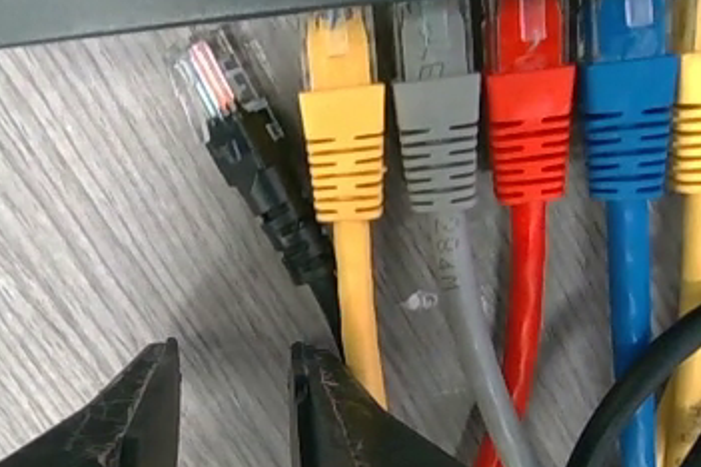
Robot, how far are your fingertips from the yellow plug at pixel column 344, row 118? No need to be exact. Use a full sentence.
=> Measured from the fingertips, the yellow plug at pixel column 344, row 118 is 5 centimeters away.
